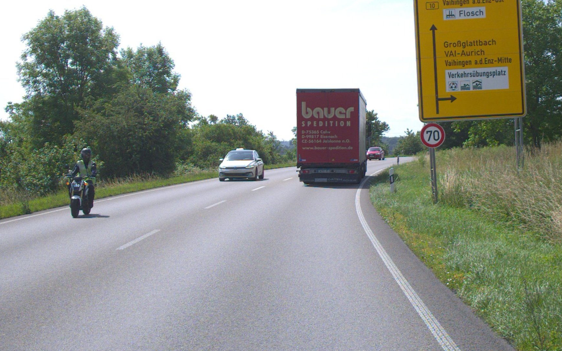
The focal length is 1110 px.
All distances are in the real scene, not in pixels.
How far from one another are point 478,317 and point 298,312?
1.67 m

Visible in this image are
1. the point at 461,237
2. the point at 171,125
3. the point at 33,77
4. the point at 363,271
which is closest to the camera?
the point at 363,271

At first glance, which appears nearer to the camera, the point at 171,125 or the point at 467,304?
the point at 467,304

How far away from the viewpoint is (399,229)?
2113 cm

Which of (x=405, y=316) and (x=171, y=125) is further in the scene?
(x=171, y=125)

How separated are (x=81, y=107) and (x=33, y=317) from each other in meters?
57.9

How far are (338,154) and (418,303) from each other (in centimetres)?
3320

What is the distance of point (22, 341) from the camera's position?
8.81 meters

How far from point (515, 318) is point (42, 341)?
13.0ft

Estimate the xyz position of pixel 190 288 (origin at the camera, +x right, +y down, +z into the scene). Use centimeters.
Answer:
(-99, 122, 1209)

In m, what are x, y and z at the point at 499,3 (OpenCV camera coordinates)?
(5.14, -4.02, 26.19)

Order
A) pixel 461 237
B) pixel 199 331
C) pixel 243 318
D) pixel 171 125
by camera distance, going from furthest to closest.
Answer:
pixel 171 125, pixel 461 237, pixel 243 318, pixel 199 331

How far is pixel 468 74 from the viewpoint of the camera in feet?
86.3

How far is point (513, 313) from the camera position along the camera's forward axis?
9945mm

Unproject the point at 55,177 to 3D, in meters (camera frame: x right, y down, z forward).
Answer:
(-8.94, 0.08, 44.18)

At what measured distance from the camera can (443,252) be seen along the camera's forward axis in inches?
626

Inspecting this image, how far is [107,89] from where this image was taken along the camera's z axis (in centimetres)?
6853

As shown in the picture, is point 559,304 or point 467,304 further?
point 467,304

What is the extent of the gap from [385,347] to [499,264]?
466 cm

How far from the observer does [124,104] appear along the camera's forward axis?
66948mm

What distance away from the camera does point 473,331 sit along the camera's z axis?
9443 millimetres

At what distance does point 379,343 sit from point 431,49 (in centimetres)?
1830

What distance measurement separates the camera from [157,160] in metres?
60.1
